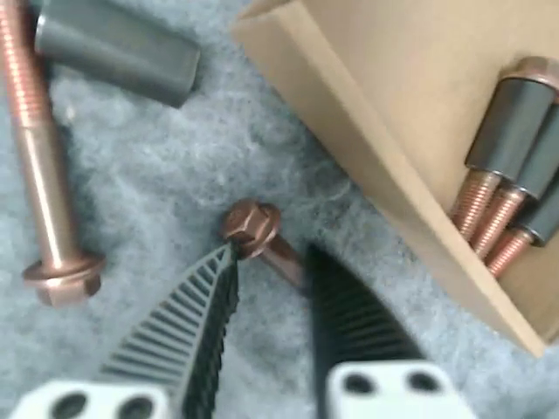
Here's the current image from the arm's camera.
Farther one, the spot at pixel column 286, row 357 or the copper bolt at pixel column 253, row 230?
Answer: the spot at pixel column 286, row 357
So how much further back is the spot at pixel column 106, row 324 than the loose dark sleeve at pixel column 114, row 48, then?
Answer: about 2.3 centimeters
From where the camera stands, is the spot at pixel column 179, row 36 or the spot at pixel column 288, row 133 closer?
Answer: the spot at pixel column 179, row 36
